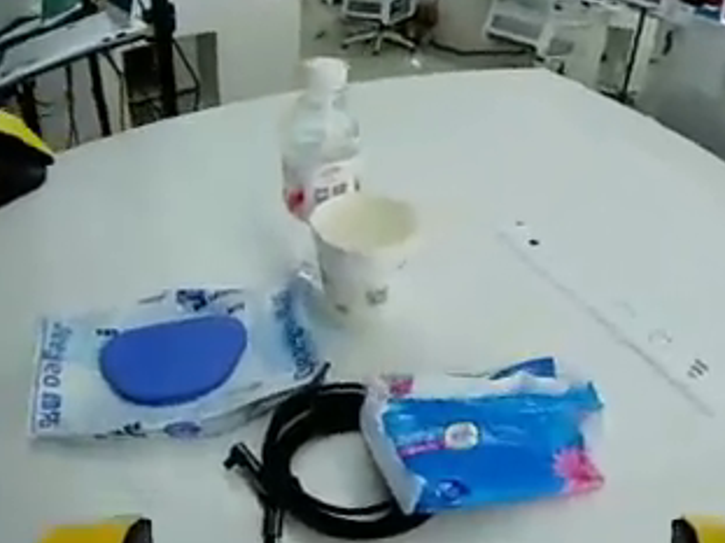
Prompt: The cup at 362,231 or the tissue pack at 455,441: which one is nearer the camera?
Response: Closer: the tissue pack

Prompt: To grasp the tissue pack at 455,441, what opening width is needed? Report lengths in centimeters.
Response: Approximately 6.8 centimeters.

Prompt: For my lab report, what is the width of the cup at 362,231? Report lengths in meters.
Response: Roughly 0.067 meters.

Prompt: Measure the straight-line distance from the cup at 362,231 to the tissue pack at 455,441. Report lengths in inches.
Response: Around 6.3 inches, point to point.

